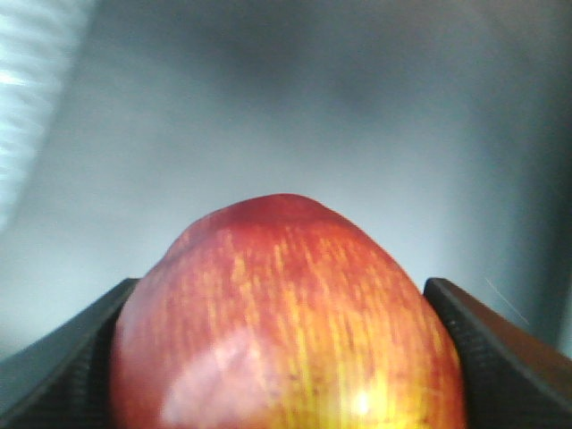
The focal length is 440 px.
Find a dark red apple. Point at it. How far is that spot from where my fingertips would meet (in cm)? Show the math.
Where the fingertips would meet: at (286, 309), depth ≈ 12.0 cm
Dark red apple: at (274, 319), depth ≈ 7.5 cm
Forward = object depth - fingertip depth = 7.5 - 12.0 = -4.5 cm
Right of the fingertips ≈ -0.2 cm
Down from the fingertips ≈ -1.0 cm
Straight-line distance = sqrt(forward^2 + right^2 + down^2) = sqrt((-4.5)^2 + (-0.2)^2 + (-1.0)^2) = 4.6 cm
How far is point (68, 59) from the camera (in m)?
0.318
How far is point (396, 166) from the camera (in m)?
0.329
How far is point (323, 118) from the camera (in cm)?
32.9
